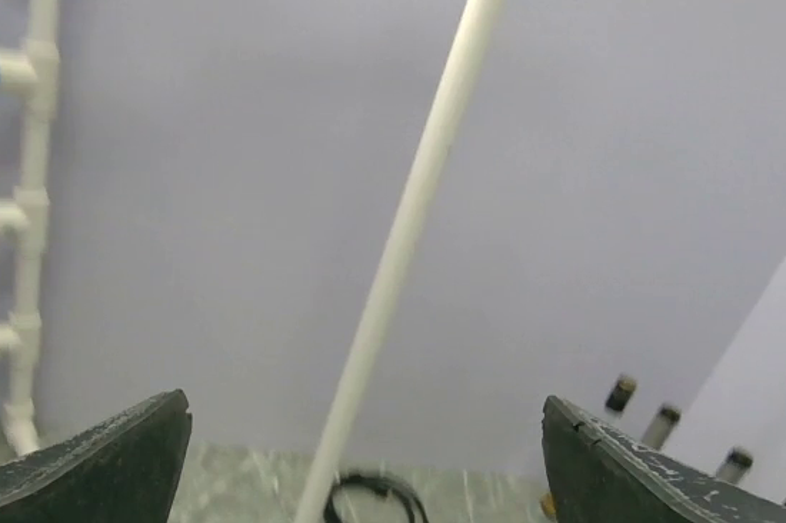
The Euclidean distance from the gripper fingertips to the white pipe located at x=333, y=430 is 45 centimetres.
